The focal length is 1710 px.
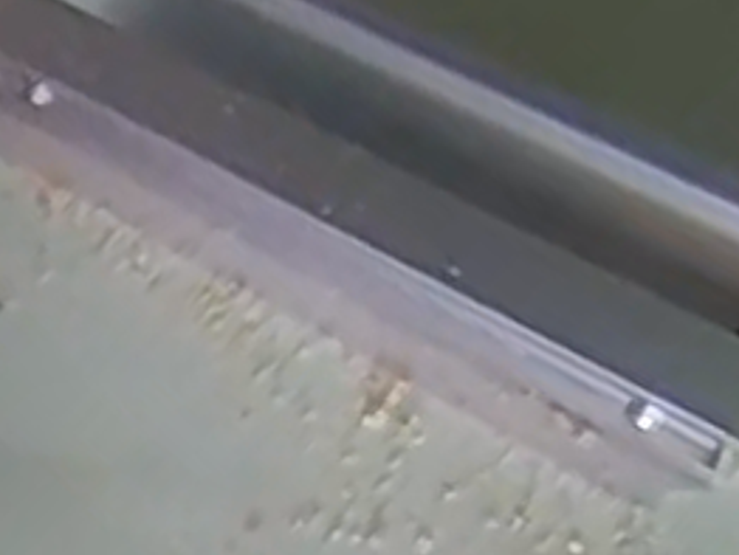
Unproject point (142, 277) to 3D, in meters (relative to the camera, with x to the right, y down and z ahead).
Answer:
(-0.030, 0.000, 0.227)

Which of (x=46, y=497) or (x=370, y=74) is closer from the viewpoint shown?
(x=46, y=497)

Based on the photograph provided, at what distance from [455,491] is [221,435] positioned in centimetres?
2.9

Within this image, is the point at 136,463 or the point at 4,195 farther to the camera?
the point at 4,195

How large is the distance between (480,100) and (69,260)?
0.060 m

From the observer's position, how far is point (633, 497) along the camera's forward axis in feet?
0.692

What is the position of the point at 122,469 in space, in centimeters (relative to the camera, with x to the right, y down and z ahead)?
(-3.0, 2.3, 20.7)

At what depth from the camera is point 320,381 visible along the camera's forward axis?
218 millimetres

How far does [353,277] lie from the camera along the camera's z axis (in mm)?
220

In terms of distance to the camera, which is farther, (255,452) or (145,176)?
(145,176)

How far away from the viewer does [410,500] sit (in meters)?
0.207

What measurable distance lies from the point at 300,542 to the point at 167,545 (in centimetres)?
1.6

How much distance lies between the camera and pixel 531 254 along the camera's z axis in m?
0.216

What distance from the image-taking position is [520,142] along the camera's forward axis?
9.14 inches

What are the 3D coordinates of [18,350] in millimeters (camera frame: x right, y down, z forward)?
(-45, 9, 219)

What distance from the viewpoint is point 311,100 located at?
0.770 feet

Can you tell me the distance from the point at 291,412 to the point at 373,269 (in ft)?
0.068

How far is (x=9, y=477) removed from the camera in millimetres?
205

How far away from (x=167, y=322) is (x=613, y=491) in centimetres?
6.0

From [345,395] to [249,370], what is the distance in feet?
0.041

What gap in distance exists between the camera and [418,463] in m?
0.210
